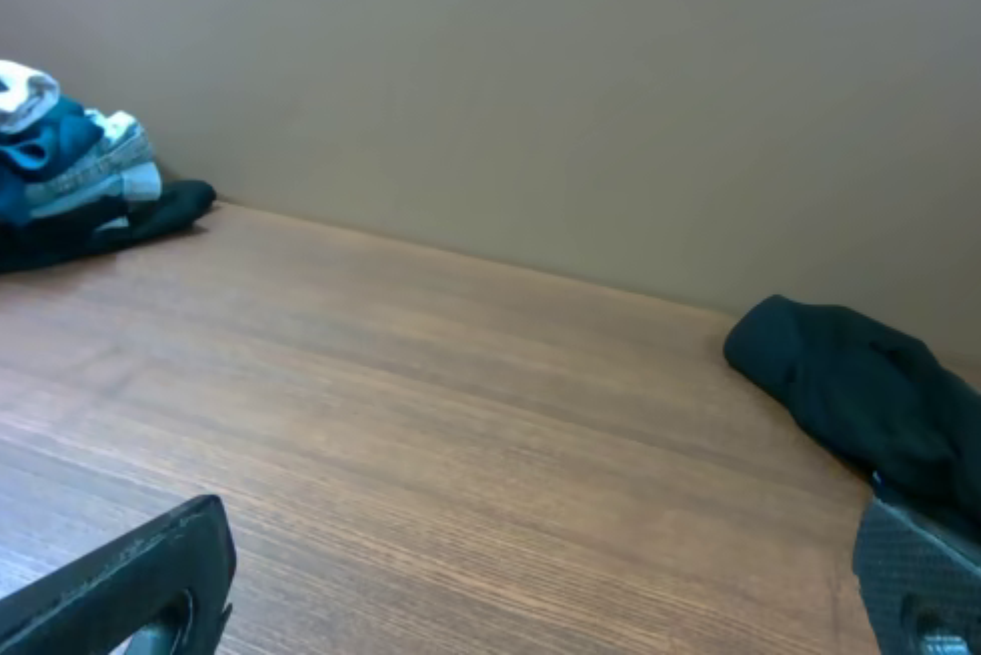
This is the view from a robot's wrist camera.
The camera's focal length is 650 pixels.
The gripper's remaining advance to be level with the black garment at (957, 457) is 8.7in.
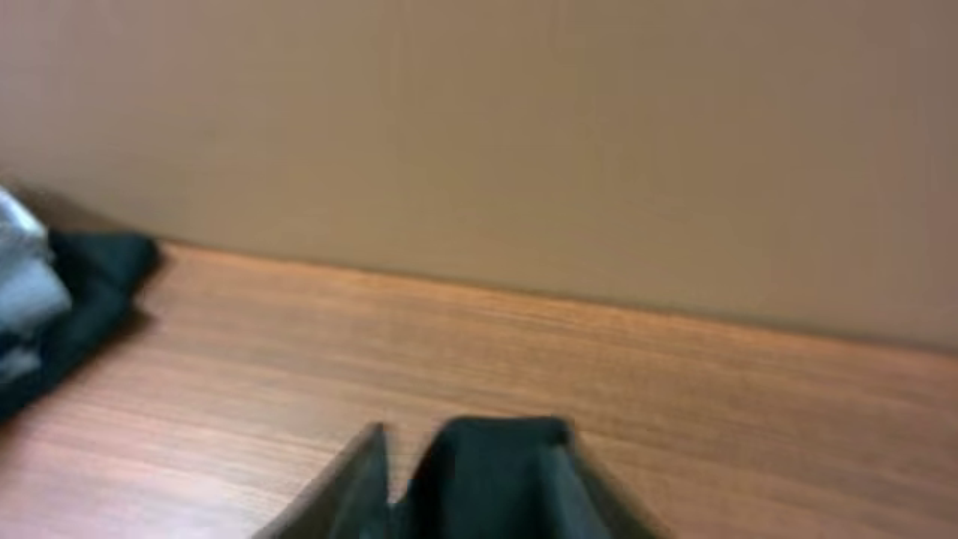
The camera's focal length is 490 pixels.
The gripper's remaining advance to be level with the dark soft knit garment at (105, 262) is 9.9in.
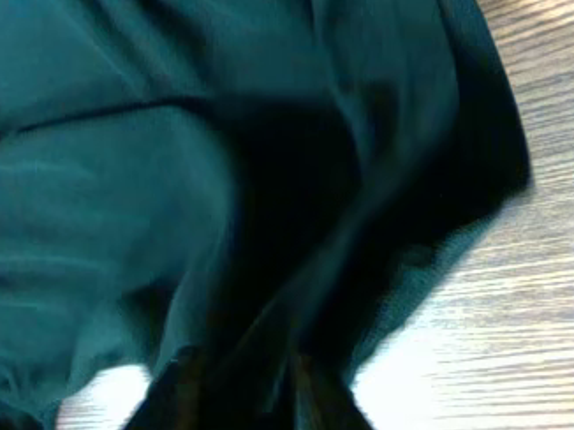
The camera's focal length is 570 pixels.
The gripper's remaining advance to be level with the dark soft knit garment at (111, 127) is 7.7in.
